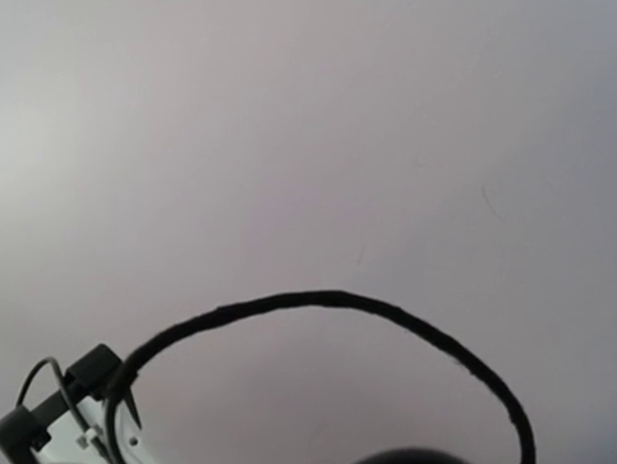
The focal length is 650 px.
Query: Depth of the spot at pixel column 300, row 194 from the viewer, in inches?
Result: I'd say 25.1in.
Query: Less than 19in from the camera: is that where the spot at pixel column 362, row 56 is?
Result: No.
Query: Give me the depth of the spot at pixel column 317, row 295. Report lengths in inches.
Result: 25.2in or so.
Query: What's the z-distance of the spot at pixel column 144, row 86 from the camera, in inches?
Result: It's about 25.2in away.
